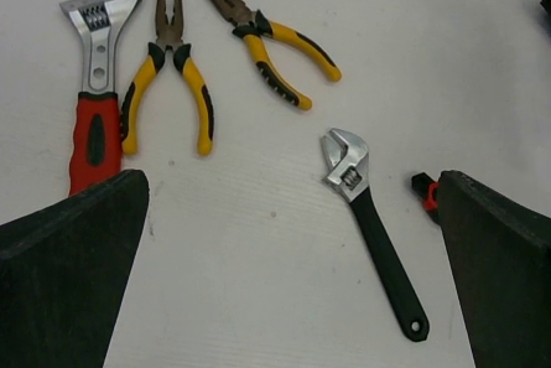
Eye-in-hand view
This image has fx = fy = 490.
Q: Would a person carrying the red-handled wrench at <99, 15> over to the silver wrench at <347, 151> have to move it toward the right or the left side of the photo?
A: right
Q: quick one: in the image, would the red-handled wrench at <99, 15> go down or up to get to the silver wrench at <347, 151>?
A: down
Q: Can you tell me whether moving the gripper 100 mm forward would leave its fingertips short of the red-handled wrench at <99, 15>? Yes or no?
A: yes
